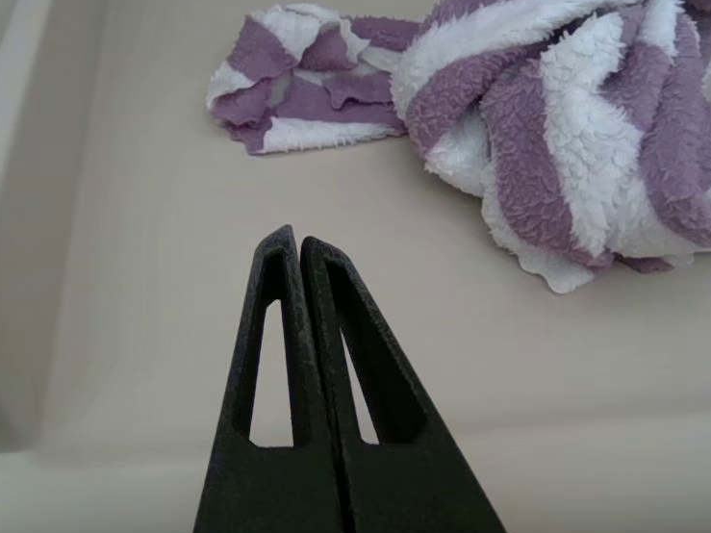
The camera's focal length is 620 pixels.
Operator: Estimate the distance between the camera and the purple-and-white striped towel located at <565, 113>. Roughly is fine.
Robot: Approx. 206 millimetres
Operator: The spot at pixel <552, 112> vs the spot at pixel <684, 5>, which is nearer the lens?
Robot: The spot at pixel <552, 112>
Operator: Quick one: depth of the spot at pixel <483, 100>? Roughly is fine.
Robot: Approx. 232 millimetres
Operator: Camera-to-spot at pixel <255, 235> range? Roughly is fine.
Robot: Approx. 248 millimetres
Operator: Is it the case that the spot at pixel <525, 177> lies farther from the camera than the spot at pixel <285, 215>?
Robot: No
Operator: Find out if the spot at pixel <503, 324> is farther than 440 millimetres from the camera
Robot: No
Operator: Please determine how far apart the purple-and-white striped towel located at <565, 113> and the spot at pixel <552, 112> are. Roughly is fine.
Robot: Approx. 5 millimetres
